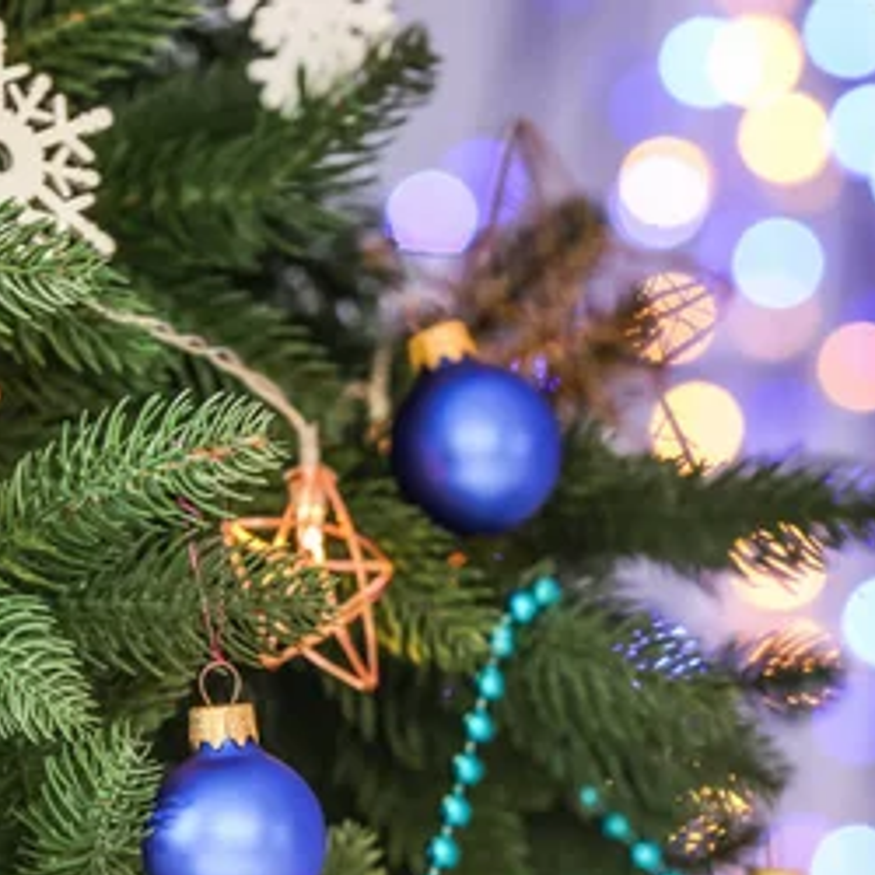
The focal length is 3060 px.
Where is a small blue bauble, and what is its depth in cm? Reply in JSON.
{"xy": [477, 449], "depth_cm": 109.0}
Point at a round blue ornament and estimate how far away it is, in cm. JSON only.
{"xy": [236, 831], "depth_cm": 91.4}
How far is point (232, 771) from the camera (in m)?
0.925
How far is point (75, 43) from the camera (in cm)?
102.8
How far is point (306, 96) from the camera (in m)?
1.073
